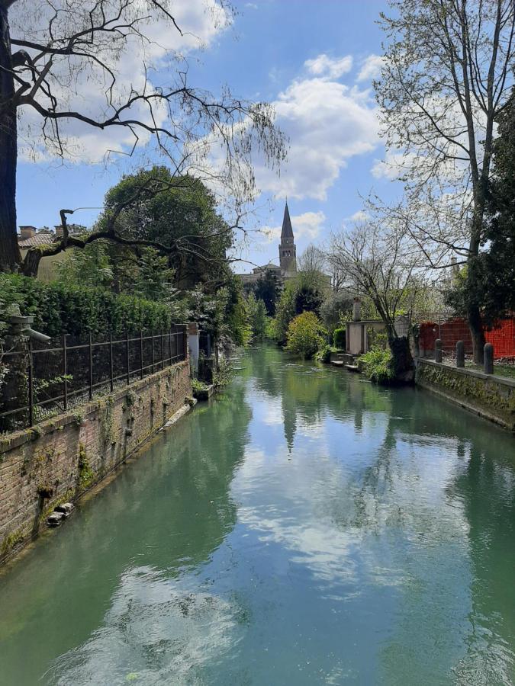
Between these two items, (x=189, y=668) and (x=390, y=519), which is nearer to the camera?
(x=189, y=668)

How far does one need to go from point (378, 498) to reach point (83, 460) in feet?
15.1

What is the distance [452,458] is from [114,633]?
7900mm

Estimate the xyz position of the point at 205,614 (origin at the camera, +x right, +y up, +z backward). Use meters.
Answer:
(-0.50, -2.60, -4.67)

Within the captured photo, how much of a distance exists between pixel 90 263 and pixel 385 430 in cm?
1029

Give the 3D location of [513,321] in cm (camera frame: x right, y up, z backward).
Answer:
(951, 81, -1809)

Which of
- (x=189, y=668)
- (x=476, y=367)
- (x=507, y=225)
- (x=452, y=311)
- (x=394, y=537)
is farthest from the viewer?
(x=452, y=311)

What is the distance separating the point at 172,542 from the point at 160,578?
0.90 meters

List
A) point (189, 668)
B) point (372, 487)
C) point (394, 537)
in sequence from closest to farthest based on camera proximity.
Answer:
point (189, 668) < point (394, 537) < point (372, 487)

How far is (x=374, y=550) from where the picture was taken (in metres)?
5.96

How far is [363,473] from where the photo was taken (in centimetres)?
916

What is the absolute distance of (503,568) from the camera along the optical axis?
18.3 feet

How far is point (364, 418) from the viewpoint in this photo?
1452 centimetres

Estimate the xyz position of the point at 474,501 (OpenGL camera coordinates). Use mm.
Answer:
(3430, -2506, -7723)

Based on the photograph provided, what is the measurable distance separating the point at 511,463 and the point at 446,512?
133 inches

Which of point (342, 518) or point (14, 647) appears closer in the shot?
point (14, 647)

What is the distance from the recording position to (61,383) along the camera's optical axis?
7516mm

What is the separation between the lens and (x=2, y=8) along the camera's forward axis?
9.91 m

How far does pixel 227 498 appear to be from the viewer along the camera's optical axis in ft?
25.7

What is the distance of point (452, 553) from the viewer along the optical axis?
232 inches

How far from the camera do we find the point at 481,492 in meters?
8.12

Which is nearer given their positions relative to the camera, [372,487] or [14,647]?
[14,647]

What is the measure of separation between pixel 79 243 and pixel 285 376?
15.8 metres
